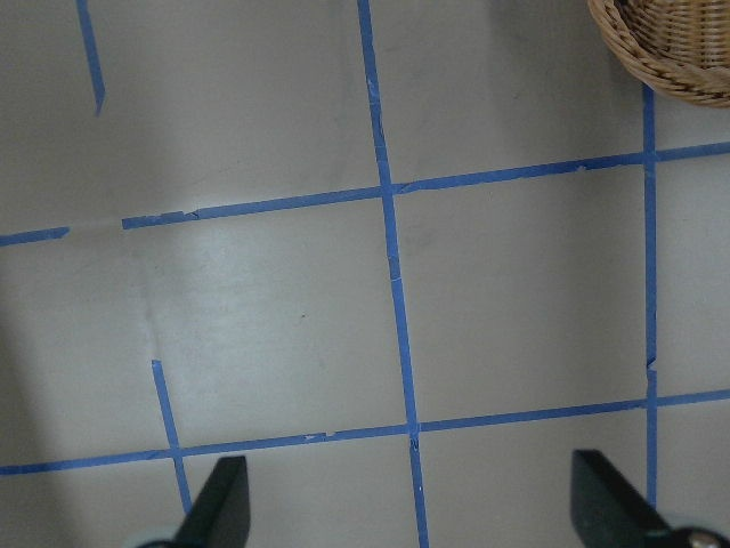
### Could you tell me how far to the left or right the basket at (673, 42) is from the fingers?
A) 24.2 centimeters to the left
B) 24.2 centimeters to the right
B

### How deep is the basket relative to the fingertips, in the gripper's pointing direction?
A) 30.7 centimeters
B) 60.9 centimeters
A

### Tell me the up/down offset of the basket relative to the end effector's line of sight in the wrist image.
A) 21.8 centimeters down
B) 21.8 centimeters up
B

